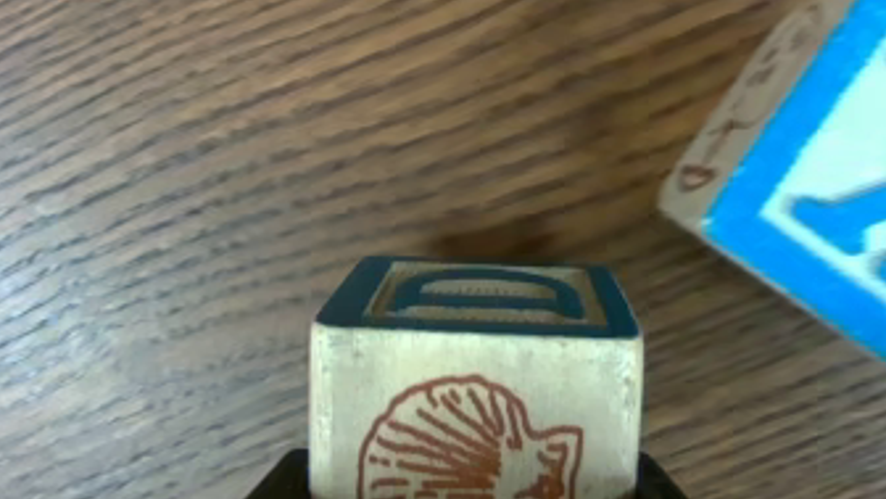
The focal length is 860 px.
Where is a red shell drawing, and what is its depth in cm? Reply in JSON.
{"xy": [465, 473], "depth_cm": 7.7}
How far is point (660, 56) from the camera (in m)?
0.108
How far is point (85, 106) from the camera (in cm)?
11.5
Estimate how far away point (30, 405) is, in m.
0.118
